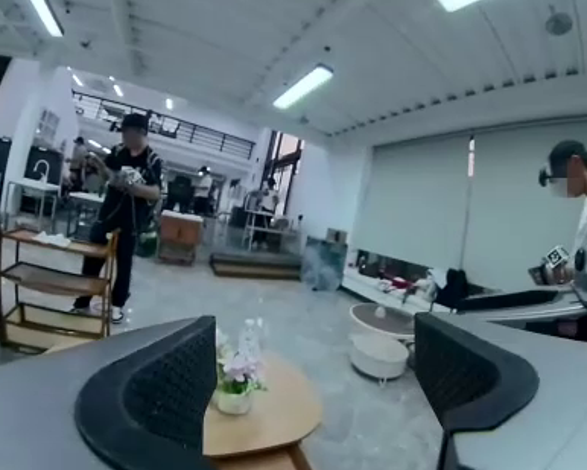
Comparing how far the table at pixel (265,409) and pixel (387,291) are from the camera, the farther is pixel (387,291).
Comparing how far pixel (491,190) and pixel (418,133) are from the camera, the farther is pixel (418,133).
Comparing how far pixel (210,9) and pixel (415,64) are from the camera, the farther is pixel (415,64).
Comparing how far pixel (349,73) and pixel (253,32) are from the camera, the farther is pixel (349,73).
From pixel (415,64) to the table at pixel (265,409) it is 2.92 meters.
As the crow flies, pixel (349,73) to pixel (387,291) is 2.82 meters.
